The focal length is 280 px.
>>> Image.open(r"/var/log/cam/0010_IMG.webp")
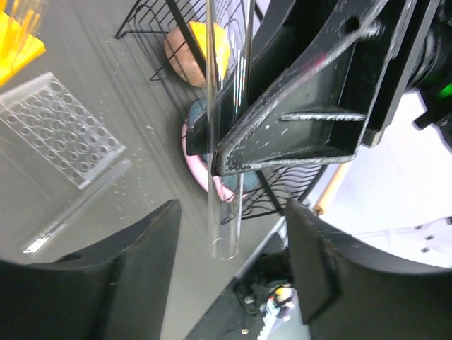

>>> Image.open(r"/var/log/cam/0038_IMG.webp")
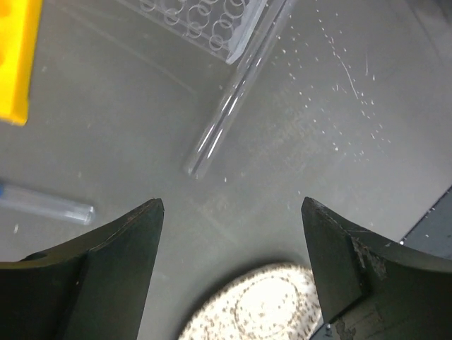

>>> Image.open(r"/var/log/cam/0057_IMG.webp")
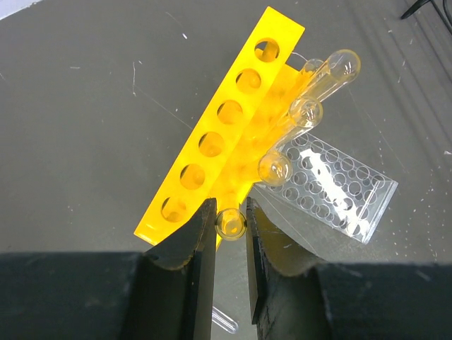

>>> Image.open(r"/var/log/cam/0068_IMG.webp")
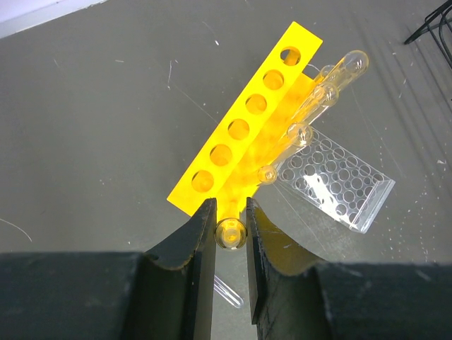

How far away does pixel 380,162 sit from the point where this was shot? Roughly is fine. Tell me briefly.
0.37 m.
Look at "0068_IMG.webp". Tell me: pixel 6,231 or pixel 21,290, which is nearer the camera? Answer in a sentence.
Pixel 21,290 is closer to the camera.
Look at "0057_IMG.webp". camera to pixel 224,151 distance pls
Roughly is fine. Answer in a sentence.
It's 0.24 m away.
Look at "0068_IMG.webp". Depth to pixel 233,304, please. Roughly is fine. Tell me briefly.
Depth: 0.35 m.
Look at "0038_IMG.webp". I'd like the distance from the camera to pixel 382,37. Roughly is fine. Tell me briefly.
About 0.26 m.
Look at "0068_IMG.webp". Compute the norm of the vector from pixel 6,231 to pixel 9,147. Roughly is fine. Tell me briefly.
Estimated: 0.11 m.
